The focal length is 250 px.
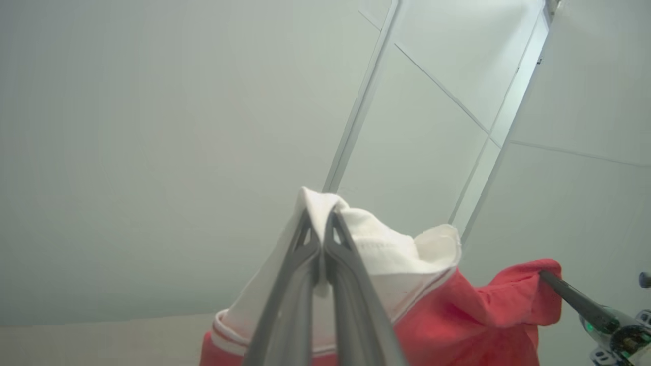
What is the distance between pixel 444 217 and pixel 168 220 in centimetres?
139.7

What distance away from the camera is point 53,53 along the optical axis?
0.433 metres

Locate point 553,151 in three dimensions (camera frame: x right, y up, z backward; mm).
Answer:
(1081, 209, -1145)

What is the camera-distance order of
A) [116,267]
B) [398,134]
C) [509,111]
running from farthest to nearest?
[509,111]
[398,134]
[116,267]

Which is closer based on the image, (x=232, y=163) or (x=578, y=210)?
(x=232, y=163)

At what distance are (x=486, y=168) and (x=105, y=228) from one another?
1.630 metres

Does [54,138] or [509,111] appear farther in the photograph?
[509,111]

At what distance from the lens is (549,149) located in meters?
1.158

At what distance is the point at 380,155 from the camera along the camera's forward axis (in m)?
1.020

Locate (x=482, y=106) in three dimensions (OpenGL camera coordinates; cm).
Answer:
(85.2, 48.1, -133.2)

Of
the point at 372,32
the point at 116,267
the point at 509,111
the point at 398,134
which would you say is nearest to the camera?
the point at 116,267

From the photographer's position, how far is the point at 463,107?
1226 millimetres

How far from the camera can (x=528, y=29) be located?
1.193 metres

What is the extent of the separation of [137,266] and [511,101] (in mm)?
1672

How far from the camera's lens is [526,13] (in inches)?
44.90

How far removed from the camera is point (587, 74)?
0.957 metres

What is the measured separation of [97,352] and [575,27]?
1838mm

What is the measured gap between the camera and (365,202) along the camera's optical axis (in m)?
1.059

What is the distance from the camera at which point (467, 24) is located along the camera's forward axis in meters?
1.044

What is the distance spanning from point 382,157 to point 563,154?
0.870 metres

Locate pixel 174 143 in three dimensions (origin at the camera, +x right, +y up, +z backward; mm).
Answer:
(-367, 127, -602)

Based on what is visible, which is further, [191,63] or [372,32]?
[372,32]

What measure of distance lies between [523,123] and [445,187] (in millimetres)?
464
